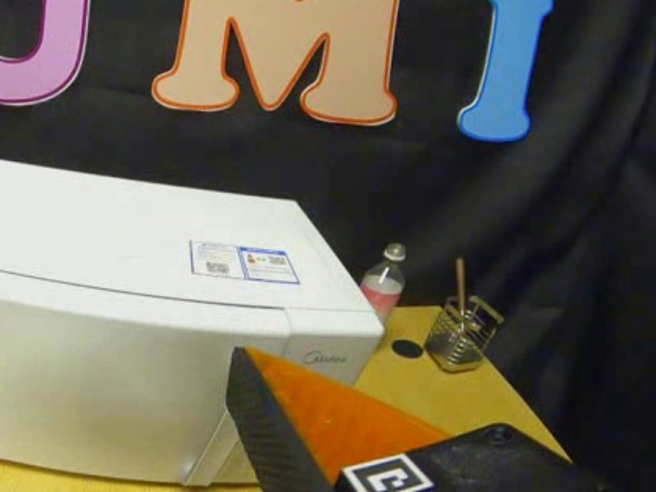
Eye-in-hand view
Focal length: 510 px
Query: From the camera, how far is the small bottle seen at <382, 282>? Tell me briefly.
Result: 25.3 inches, roughly.
Query: Range to the white microwave seen at <90, 317>? Tell me briefly.
Result: I'd estimate 10.9 inches.
Query: Which object, the spot at pixel <188, 309> or the spot at pixel <489, 213>, has more distance to the camera? Tell me briefly.
Result: That's the spot at pixel <489, 213>.
Query: The spot at pixel <221, 456>: less than 20 inches from camera? Return a boolean.
Result: True
Query: What's the range from the camera to the spot at pixel <296, 300>? Tell me briefly.
Result: It's roughly 13.9 inches from the lens.
Query: Guess how far the spot at pixel <489, 326> is from the lens. Tell me briefly.
Result: The depth is 27.1 inches.
Query: For this image, determine the depth of the spot at pixel <196, 41>. Tell me briefly.
Result: It's 22.0 inches away.
Query: Estimate the true distance between the small bottle seen at <382, 282> and the spot at pixel <196, 41>. Tell me briefly.
Result: My estimate is 16.4 inches.
